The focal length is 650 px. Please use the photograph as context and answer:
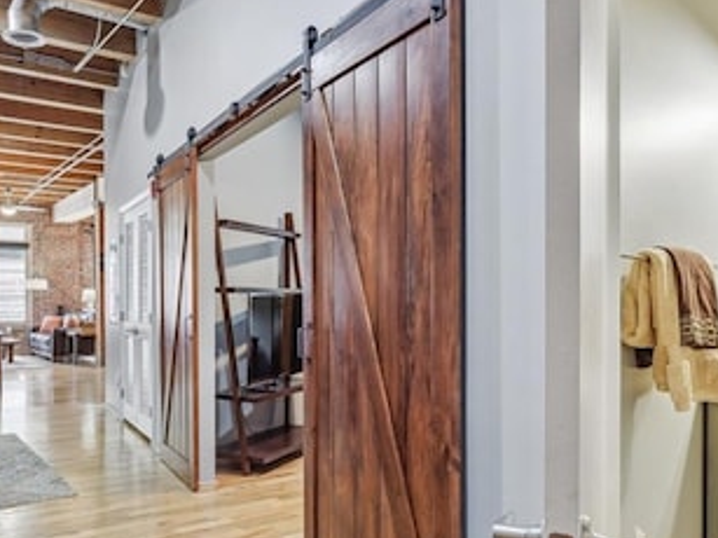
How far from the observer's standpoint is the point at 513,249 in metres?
1.75

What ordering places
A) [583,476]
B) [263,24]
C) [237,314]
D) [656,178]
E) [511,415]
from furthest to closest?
[237,314] > [263,24] > [656,178] > [511,415] > [583,476]

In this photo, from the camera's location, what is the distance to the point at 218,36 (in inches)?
147

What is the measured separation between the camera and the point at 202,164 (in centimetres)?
408

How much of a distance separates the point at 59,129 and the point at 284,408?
15.3 feet

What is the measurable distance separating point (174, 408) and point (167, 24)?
272 cm

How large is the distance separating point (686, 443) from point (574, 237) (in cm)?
181

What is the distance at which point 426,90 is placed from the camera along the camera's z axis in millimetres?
1998

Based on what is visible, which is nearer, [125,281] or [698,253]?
[698,253]

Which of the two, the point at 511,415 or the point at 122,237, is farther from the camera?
the point at 122,237

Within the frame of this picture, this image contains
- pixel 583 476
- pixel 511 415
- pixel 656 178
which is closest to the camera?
pixel 583 476

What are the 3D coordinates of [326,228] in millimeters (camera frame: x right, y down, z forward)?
(-134, -148, 2511)

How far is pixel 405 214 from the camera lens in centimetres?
207

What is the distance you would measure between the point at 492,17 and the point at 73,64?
5343mm

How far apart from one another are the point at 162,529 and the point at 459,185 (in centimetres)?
251

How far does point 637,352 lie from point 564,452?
137 cm

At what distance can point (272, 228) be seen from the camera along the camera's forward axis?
550 cm

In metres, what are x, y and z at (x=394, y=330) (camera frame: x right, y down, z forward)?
(0.11, 0.21, 2.11)

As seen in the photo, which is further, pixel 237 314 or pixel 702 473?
pixel 237 314

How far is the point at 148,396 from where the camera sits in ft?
17.8

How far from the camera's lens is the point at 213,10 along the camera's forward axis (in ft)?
12.5

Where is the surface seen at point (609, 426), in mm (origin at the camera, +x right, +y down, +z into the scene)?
(631, 407, 1677)

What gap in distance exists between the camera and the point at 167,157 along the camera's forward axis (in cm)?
467
